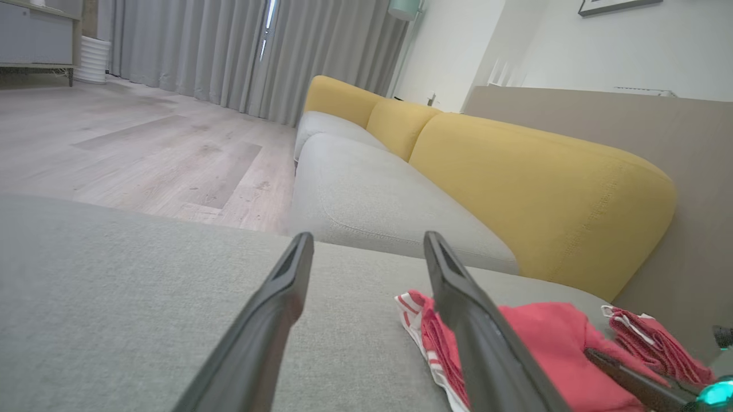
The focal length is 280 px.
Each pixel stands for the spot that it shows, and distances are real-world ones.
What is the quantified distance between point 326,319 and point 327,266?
9.5 cm

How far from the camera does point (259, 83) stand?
316.3 cm

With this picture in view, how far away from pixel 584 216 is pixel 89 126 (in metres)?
2.198

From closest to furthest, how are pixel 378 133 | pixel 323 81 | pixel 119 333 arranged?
pixel 119 333, pixel 378 133, pixel 323 81

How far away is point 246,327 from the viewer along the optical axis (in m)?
0.066

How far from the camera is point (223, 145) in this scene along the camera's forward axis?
1.887 meters

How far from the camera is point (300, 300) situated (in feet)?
0.275

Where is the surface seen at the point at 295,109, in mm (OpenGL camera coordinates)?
(-844, 1300, -3346)

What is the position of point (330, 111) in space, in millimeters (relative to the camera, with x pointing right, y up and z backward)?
(-330, 1008, -2641)

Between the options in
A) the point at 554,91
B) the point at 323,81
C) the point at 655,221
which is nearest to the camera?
the point at 655,221

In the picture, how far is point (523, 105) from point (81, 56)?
319.3cm

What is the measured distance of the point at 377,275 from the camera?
346 mm

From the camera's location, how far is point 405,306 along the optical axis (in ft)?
0.849

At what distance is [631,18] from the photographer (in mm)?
1143

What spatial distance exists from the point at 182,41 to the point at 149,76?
52.3cm

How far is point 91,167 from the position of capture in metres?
1.072

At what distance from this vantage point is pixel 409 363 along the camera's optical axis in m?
0.229

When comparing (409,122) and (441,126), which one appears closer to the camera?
(441,126)

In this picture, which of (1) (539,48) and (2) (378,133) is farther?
(2) (378,133)

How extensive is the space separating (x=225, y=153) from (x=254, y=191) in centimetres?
57.1

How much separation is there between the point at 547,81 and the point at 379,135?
1.135 metres

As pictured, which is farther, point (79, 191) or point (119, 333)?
point (79, 191)

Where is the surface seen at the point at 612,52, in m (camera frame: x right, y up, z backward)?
(1.118, 0.750, -1.203)
